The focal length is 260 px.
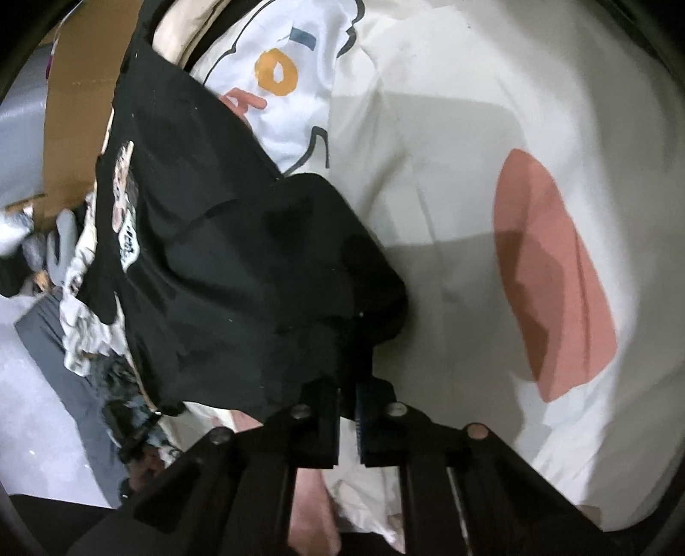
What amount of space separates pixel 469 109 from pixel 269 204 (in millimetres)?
107

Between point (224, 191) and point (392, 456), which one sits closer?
point (392, 456)

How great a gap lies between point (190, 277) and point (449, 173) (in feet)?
0.570

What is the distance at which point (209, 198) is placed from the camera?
0.483 ft

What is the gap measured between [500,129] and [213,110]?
17.1 centimetres

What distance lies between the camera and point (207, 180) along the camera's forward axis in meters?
0.144

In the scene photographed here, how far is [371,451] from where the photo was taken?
65mm

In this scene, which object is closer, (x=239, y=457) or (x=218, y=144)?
(x=239, y=457)

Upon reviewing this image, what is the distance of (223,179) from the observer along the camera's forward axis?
140 mm

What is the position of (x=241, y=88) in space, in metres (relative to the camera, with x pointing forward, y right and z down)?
(0.124, -0.067, -0.130)

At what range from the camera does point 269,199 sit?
0.131 meters

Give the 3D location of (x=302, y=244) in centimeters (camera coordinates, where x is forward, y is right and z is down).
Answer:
(12.8, -2.1, -2.2)

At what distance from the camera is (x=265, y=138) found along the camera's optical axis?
5.18 inches

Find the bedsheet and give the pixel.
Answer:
(450, 192)

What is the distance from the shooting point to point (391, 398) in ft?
0.289

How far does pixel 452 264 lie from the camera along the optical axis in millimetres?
103

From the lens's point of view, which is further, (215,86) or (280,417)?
(215,86)

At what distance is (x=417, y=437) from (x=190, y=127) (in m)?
0.222
